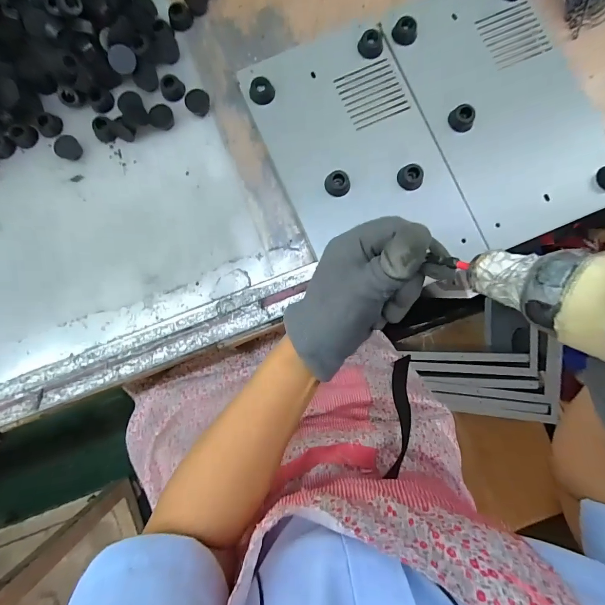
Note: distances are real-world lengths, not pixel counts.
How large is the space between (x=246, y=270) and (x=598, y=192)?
0.35 meters

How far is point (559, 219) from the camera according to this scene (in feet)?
1.09

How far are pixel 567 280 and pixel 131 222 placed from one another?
1.178 ft

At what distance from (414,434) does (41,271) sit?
0.43 m

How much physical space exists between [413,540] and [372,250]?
18.2 centimetres

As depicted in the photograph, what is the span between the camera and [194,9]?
352 millimetres

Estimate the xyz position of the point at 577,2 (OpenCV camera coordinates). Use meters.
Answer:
(0.281, -0.309, 0.353)

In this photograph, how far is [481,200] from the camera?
0.34 m

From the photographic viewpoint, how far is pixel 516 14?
0.34 m

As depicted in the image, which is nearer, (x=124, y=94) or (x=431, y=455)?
(x=124, y=94)

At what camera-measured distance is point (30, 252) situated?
344mm

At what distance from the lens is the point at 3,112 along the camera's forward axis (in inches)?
13.28

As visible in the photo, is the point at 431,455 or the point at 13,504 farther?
the point at 13,504

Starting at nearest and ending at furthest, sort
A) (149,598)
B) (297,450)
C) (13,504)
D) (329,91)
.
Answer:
(149,598) < (329,91) < (297,450) < (13,504)

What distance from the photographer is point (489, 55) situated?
0.34 metres

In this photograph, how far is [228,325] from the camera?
348 millimetres

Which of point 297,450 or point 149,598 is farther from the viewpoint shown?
point 297,450

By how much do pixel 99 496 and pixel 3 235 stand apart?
2.600ft

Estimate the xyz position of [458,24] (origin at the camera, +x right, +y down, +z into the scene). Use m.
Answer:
(0.157, -0.282, 0.345)

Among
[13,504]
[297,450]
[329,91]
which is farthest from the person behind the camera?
[13,504]

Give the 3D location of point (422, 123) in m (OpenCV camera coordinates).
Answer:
(0.118, -0.178, 0.340)

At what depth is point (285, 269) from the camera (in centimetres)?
35.1

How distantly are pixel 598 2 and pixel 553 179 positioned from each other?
0.653 feet
